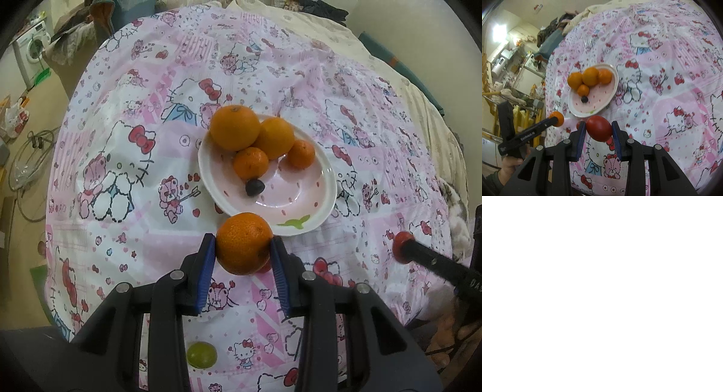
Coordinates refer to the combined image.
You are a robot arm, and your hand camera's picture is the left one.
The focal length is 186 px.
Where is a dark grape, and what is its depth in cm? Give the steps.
Pixel: (254, 187)
Endpoints: (245, 190), (264, 183)
Size in the image = √((264 − 245)² + (190 − 183)²) = 20 px
Physical size ≈ 2.4 cm
Depth = focal length × physical size ÷ size in the image = 186 × 2.4 ÷ 20 = 22.3 cm
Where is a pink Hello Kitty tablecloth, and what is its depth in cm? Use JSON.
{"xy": [120, 151], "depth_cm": 19.0}
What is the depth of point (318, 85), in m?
0.40
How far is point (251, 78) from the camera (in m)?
0.32
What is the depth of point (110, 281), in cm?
13.9
